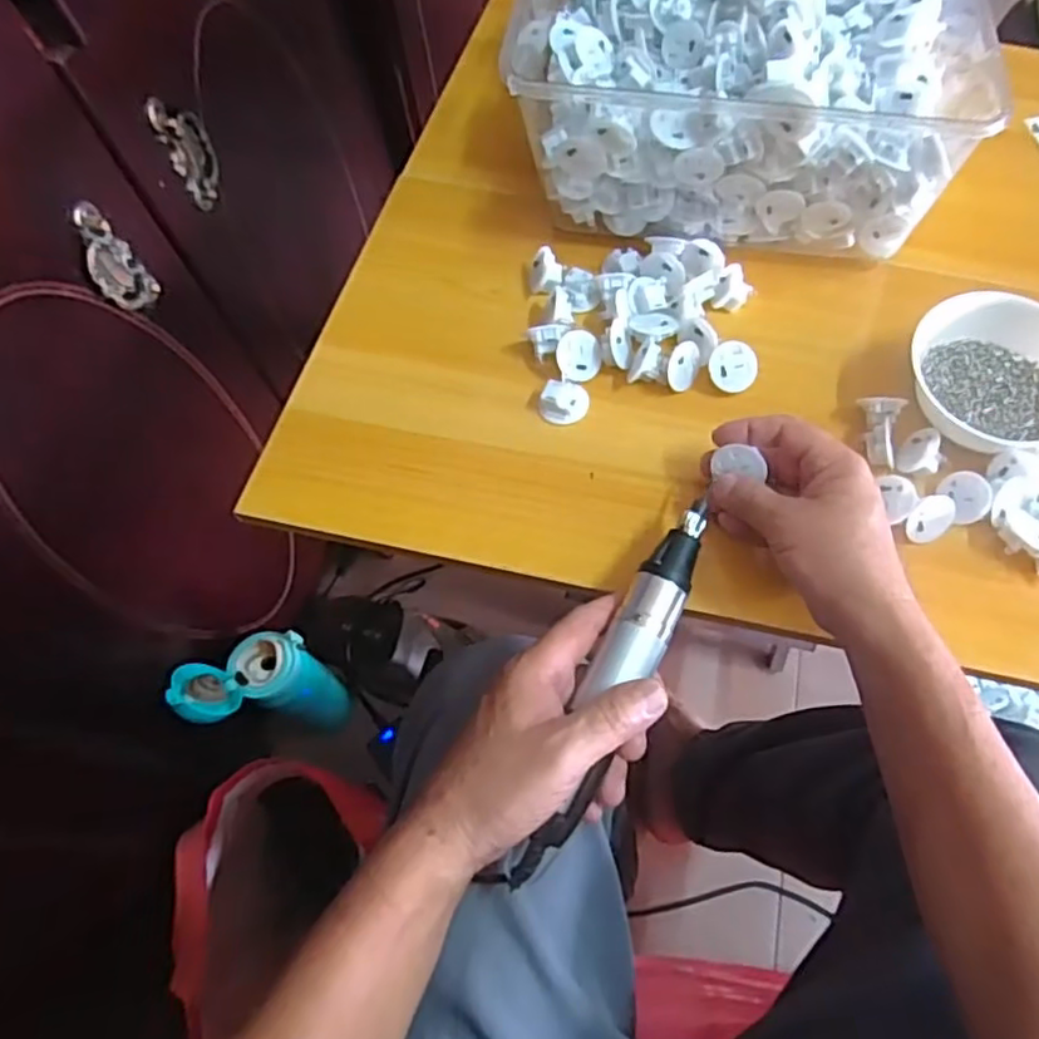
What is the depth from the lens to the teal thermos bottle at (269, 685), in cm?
79.2
